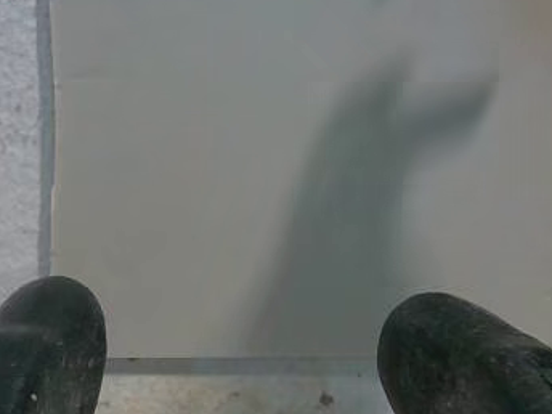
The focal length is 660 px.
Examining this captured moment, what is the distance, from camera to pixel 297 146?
0.200 metres

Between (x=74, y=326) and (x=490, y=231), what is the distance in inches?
6.78

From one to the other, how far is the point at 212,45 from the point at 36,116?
5.4 cm

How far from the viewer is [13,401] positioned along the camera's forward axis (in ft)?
0.207

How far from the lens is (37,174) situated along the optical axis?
18.6cm

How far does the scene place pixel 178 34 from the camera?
18.3 cm

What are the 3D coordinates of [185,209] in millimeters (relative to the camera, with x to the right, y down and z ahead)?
(-28, 1, 198)

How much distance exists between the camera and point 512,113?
0.214 meters

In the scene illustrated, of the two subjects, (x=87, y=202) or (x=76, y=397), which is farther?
(x=87, y=202)

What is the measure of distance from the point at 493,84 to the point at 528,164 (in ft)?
0.101

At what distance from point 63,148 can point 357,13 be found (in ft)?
0.302

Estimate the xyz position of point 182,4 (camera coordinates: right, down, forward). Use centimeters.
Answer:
(-2.6, -5.5, 18.1)

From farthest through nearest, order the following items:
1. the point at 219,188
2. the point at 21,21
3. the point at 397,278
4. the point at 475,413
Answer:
the point at 397,278
the point at 219,188
the point at 21,21
the point at 475,413

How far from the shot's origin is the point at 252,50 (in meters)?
0.189

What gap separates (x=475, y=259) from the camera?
228mm

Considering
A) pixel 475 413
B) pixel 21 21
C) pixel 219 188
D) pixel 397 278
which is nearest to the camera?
pixel 475 413

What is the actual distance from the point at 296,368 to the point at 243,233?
0.056 meters

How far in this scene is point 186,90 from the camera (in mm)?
188

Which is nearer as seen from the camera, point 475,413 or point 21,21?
point 475,413

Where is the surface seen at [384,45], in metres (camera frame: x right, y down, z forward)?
(0.031, -0.046, 0.197)

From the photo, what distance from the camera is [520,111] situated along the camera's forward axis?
21.5cm

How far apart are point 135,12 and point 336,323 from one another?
0.391 ft
